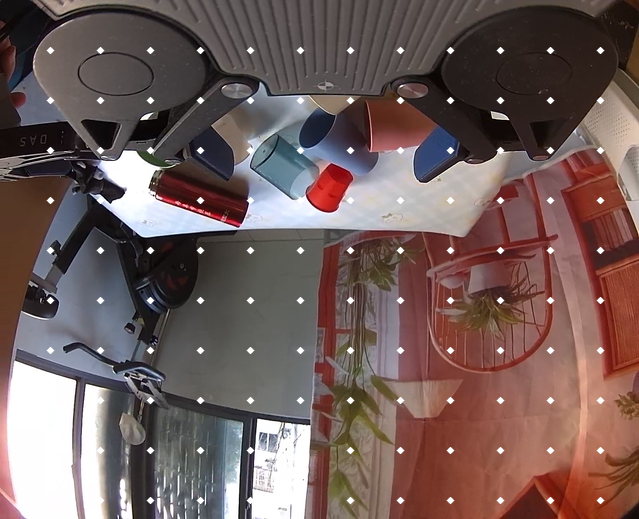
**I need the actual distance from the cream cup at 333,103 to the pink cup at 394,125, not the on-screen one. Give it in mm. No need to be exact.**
82 mm

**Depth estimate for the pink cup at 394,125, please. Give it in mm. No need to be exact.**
332 mm

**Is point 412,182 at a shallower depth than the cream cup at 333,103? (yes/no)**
No

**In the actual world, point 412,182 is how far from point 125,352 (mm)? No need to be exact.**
1601 mm

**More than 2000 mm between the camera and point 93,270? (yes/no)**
No

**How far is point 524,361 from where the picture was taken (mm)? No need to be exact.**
631 mm

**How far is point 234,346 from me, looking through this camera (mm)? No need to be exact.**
1482 mm

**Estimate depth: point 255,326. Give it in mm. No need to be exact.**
1521 mm

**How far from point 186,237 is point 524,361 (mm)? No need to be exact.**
1571 mm

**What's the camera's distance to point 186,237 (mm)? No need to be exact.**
1478 mm

